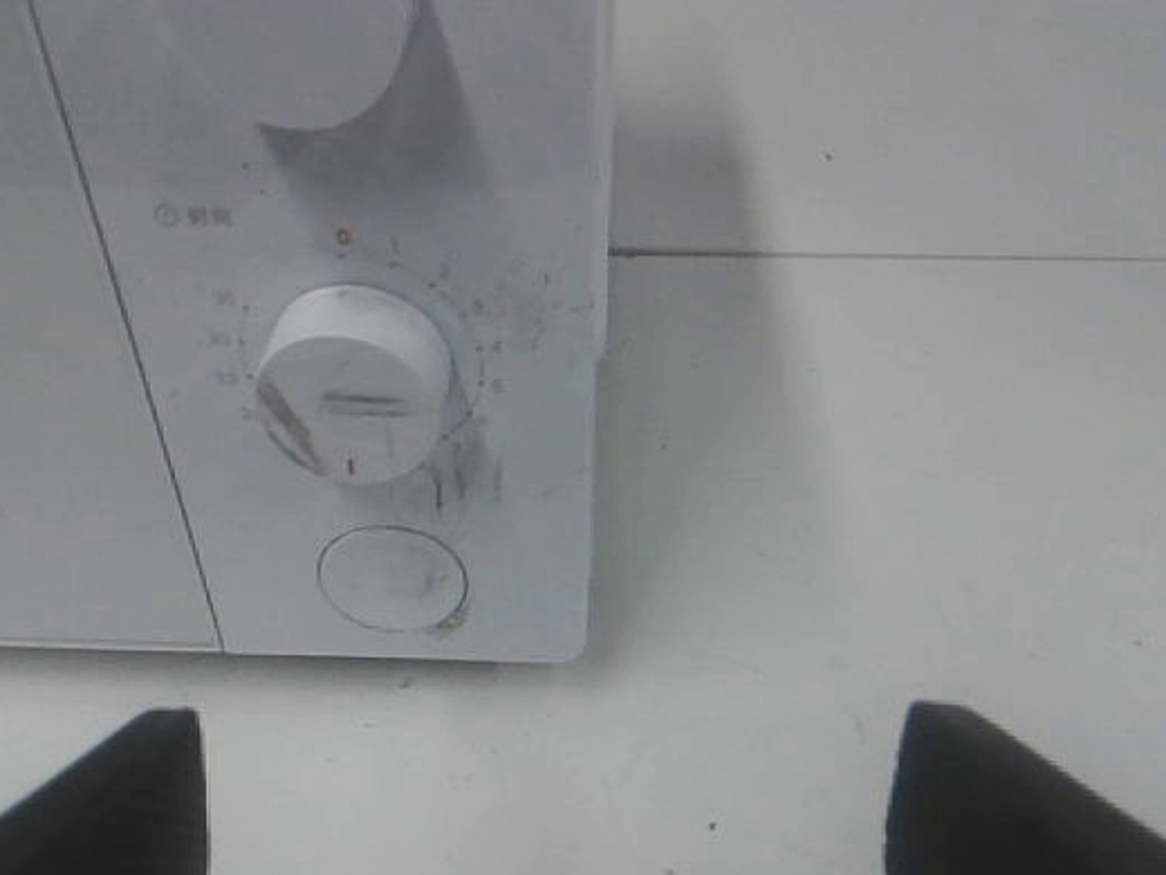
Operator: Need depth of the timer dial from the camera. (in cm)
Robot: Depth: 21.5 cm.
Operator: Please work out how wide the timer dial is. (in cm)
Robot: Around 3.7 cm, I'd say.
